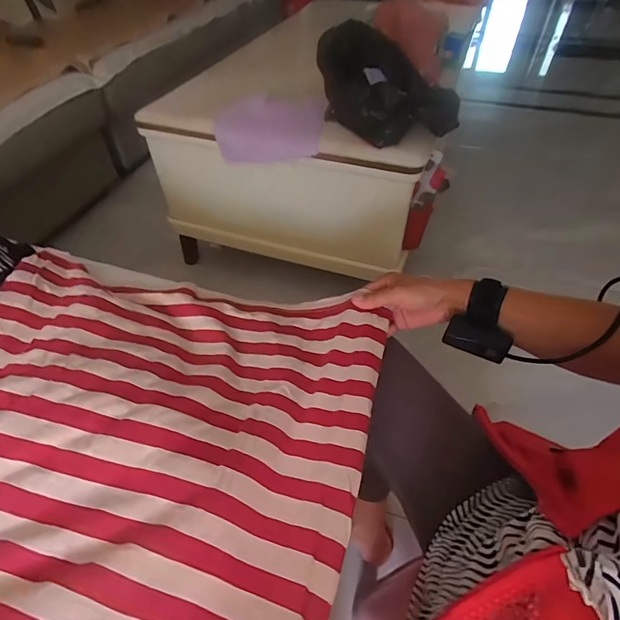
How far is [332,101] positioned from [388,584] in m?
0.898

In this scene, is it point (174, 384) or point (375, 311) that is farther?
point (375, 311)

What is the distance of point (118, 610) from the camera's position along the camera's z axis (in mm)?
322

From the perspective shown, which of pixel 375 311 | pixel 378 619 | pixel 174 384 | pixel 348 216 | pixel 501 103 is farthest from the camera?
pixel 501 103

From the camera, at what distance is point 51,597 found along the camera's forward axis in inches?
12.61

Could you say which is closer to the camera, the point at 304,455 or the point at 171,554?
the point at 171,554

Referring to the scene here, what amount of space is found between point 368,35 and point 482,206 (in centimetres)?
84.3

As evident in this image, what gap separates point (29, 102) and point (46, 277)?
827mm

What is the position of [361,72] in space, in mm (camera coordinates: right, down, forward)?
(117, -538, 928)

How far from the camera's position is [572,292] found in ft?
4.273

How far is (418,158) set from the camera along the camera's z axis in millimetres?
993

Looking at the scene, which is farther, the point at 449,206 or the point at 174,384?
the point at 449,206

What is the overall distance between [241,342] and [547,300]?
0.362 m

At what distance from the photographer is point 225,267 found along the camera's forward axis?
48.72 inches

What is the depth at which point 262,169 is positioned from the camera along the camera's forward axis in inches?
36.86

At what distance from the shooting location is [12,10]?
1.515 meters

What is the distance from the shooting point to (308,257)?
3.538ft

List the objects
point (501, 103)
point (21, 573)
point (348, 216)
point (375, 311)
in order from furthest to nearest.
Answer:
point (501, 103), point (348, 216), point (375, 311), point (21, 573)

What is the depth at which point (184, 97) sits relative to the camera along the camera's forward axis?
1.700 m

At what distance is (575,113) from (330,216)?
1771 millimetres

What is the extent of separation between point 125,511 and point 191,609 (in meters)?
0.100

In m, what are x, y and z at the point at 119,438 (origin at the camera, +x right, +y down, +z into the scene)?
(-0.189, 0.127, 0.405)

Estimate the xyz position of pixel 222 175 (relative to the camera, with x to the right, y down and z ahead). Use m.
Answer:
(-0.209, -0.321, 0.979)
